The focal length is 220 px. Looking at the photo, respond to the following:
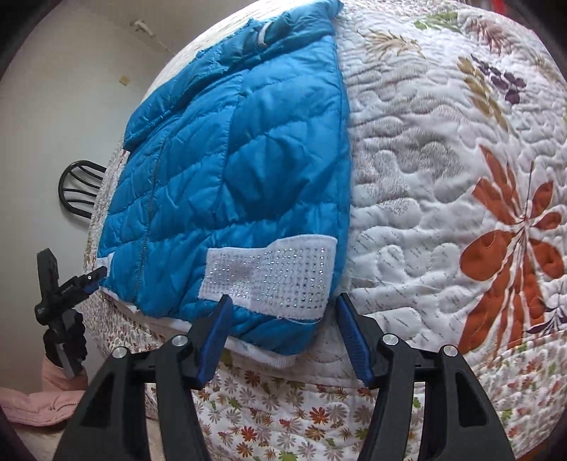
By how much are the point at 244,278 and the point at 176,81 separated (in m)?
0.37

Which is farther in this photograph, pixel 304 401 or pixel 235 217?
pixel 235 217

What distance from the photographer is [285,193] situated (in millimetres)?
126

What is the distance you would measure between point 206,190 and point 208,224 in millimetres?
27

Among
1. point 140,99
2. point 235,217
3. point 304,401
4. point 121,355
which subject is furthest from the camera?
point 140,99

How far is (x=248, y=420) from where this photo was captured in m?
0.11

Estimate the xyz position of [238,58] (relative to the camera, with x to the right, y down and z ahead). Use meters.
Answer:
(-0.057, -0.233, 0.200)

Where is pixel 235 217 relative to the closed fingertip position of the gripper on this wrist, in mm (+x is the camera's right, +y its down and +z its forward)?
(-34, -52, 14)

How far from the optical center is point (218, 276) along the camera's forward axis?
0.454ft

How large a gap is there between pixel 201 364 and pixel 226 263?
0.08 m

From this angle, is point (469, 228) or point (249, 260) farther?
point (249, 260)

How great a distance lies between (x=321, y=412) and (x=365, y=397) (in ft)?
0.09

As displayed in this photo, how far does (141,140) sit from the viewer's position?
1.013ft

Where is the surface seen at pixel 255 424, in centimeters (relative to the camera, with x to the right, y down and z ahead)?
(-2.0, 12.7, 11.1)

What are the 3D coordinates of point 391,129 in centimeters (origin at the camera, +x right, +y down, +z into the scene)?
(6.9, -7.2, 11.5)

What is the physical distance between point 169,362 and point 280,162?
0.12 m

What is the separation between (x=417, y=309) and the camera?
0.09 meters

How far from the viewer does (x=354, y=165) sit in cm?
12.7

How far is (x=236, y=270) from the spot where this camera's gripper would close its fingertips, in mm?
35

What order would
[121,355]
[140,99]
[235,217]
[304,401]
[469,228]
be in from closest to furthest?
1. [121,355]
2. [469,228]
3. [304,401]
4. [235,217]
5. [140,99]

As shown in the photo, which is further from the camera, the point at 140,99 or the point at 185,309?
the point at 140,99

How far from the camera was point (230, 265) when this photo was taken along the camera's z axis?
0.442ft

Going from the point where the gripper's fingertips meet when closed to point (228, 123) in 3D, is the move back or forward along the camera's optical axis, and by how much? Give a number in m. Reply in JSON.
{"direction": "forward", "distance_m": 0.034}

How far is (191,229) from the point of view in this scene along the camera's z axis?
0.16 meters

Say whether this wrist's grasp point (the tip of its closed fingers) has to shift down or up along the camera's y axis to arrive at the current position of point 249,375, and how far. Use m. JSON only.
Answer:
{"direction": "down", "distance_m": 0.053}

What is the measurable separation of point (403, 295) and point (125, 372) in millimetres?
125

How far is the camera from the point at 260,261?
12.5cm
